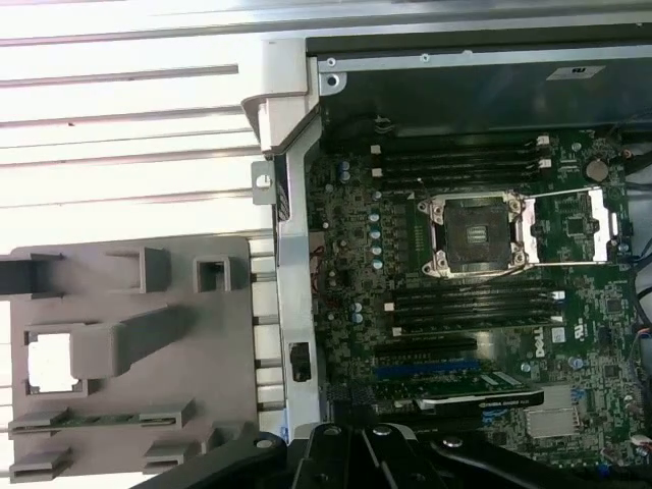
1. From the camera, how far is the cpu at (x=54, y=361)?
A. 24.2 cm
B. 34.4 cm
B
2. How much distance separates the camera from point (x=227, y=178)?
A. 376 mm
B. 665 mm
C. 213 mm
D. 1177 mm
A
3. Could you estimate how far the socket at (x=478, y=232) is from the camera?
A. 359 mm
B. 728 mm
A
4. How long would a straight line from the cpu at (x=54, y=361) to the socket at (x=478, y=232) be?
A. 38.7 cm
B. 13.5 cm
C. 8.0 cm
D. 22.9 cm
A
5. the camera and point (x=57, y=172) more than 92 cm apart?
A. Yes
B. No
B
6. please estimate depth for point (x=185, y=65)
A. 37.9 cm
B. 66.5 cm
A
